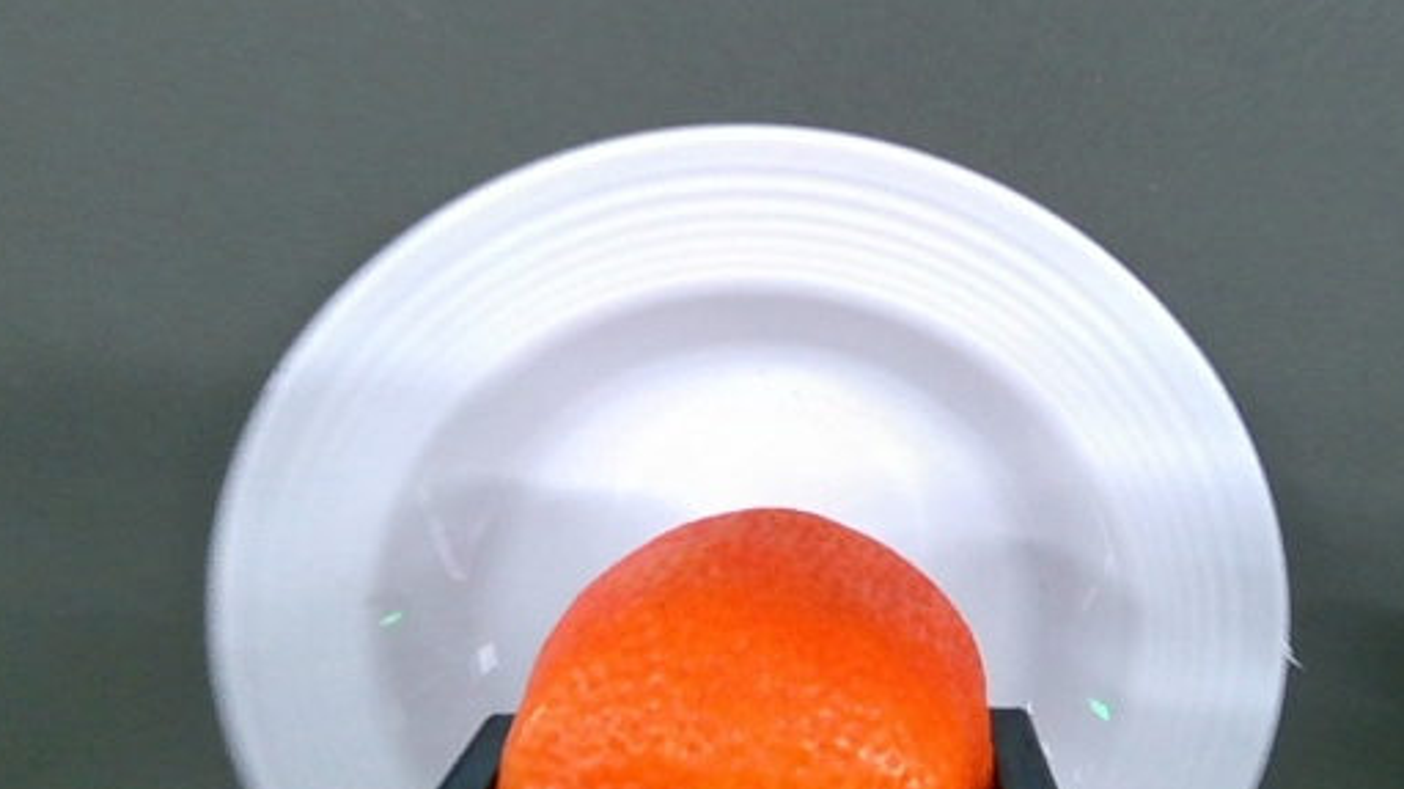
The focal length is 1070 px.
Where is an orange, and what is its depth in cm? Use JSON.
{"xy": [743, 787], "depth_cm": 11.8}
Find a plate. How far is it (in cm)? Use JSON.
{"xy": [767, 364], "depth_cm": 22.4}
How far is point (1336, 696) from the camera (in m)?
0.261
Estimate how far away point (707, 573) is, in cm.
13.7
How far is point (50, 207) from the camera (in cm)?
22.8
